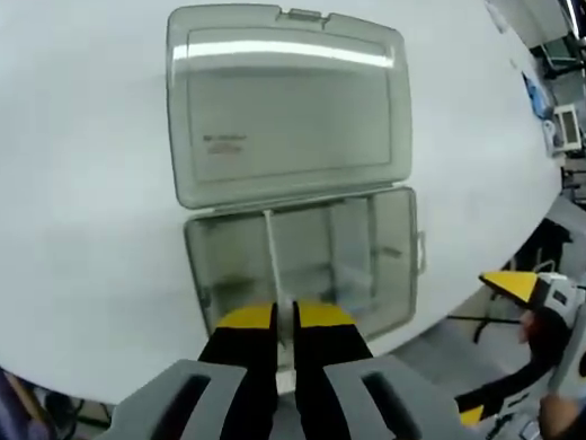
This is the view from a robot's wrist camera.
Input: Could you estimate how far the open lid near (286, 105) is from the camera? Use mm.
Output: Roughly 134 mm from the viewpoint.
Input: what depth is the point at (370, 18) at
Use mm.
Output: Maybe 200 mm.
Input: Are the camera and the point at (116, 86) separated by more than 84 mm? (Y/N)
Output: Y
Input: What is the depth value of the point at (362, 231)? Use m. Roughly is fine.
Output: Looks like 0.21 m.
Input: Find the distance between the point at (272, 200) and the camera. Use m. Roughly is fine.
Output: Its depth is about 0.14 m.
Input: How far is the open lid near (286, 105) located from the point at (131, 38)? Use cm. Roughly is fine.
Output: roughly 16 cm
